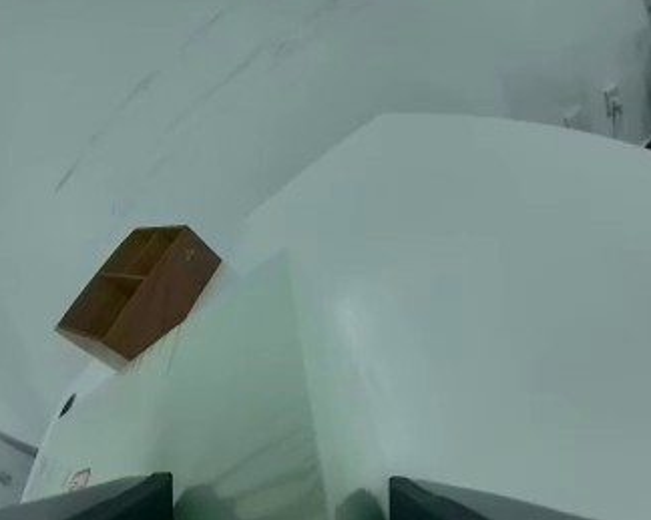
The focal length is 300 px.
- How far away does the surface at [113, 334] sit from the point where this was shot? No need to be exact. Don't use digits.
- Twenty-seven centimetres.
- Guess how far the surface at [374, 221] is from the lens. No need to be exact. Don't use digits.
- Twenty-eight centimetres.
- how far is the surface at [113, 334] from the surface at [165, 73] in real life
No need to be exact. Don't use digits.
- Fifty-five centimetres.
